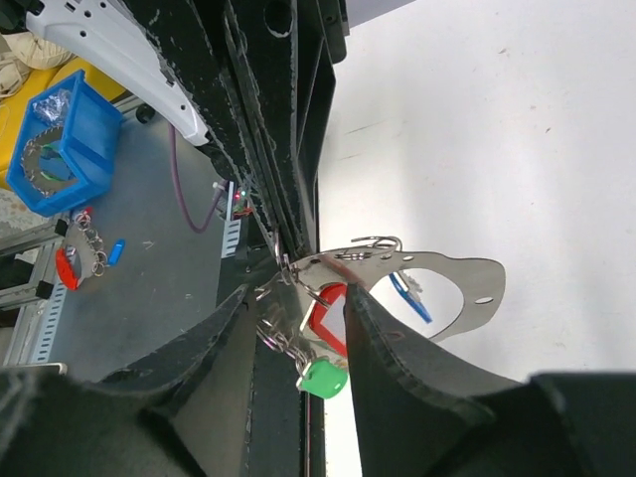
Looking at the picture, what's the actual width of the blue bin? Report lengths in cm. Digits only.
19.1
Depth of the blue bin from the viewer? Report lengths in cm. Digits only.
80.2
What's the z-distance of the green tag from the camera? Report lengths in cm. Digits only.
18.5
